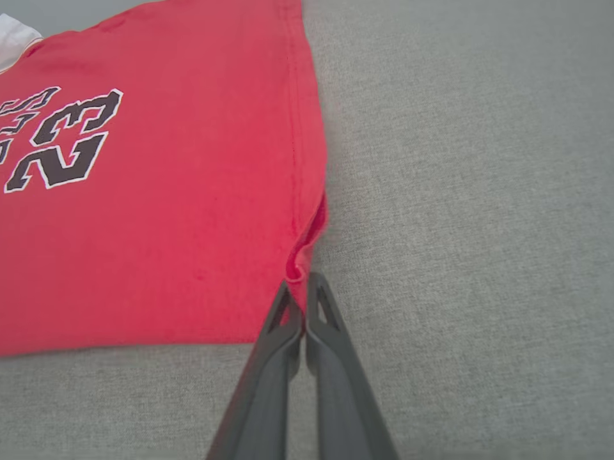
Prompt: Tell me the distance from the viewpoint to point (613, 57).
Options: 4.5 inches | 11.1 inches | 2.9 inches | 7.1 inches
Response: 7.1 inches

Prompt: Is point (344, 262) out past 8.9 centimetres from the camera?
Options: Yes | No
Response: Yes

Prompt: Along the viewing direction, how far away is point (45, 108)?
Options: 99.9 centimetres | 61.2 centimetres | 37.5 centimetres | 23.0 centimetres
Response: 23.0 centimetres

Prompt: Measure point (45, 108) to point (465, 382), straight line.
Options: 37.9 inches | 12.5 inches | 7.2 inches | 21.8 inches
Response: 12.5 inches

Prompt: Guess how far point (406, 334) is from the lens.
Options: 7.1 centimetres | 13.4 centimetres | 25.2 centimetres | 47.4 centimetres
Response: 13.4 centimetres

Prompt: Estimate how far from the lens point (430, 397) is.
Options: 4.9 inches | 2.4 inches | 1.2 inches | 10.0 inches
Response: 4.9 inches

